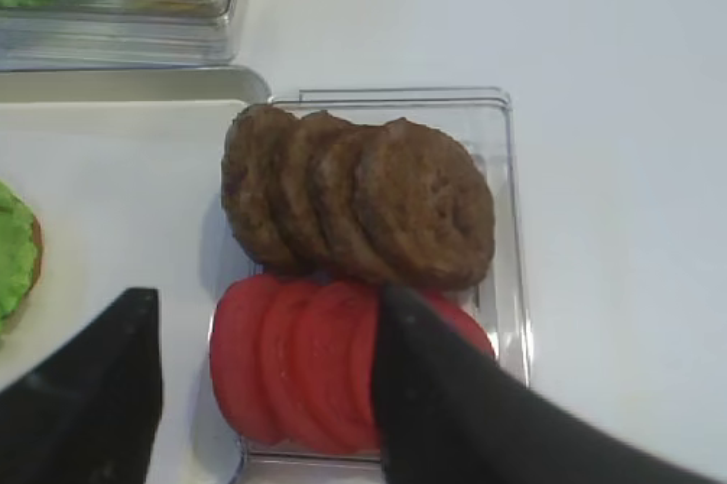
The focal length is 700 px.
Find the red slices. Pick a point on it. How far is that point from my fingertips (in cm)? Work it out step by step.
Where the fingertips would meet: pixel (267, 389), depth ≈ 11.9 cm
Red slices: pixel (308, 363), depth ≈ 32.7 cm
Ahead = object depth - fingertip depth = 32.7 - 11.9 = 20.8 cm
Right of the fingertips ≈ 1.9 cm
Down from the fingertips ≈ 4.5 cm
Straight-line distance = √(ahead² + right² + down²) = √(20.8² + 1.9² + 4.5²) = 21.4 cm
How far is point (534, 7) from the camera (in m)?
0.459
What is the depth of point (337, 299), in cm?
34.9
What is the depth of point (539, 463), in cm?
6.6
